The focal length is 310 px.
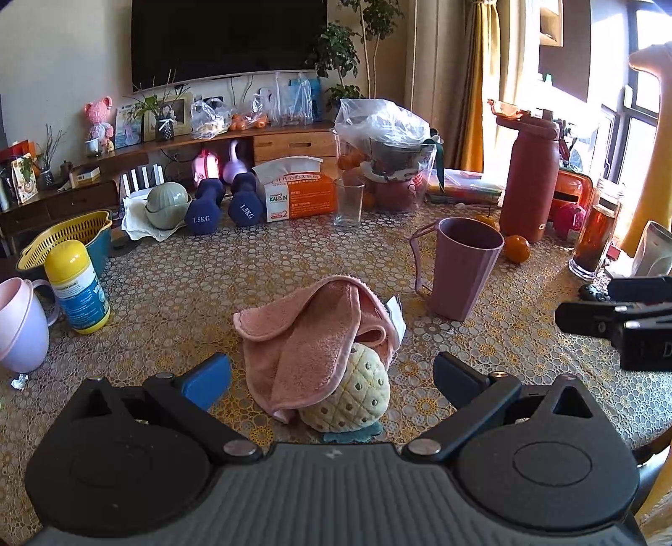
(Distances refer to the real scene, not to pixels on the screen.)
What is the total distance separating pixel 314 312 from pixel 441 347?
0.142 m

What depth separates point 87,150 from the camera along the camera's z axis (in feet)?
4.517

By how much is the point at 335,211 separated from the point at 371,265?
0.147 m

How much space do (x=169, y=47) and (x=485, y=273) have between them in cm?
200.4

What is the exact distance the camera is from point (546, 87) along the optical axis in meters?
1.355

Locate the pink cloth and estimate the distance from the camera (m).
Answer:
(311, 336), 0.257 m

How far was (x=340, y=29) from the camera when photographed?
133.7cm

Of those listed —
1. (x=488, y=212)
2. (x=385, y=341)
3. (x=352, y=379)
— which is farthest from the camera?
(x=488, y=212)

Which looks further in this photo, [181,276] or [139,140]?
[139,140]

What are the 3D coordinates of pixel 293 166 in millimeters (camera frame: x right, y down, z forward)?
(-71, -206, 541)

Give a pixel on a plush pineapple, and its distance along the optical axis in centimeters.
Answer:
(355, 397), 21.6 centimeters

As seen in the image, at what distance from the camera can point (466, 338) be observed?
0.324 meters

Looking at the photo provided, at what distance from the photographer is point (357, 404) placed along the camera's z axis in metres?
0.215

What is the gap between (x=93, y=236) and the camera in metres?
0.439

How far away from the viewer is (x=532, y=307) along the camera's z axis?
14.52 inches

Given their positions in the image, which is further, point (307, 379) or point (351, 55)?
point (351, 55)

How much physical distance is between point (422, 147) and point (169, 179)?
5.593ft

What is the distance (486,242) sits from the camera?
32.5 cm

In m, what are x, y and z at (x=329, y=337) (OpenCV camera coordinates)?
(-0.003, 0.045, 0.244)
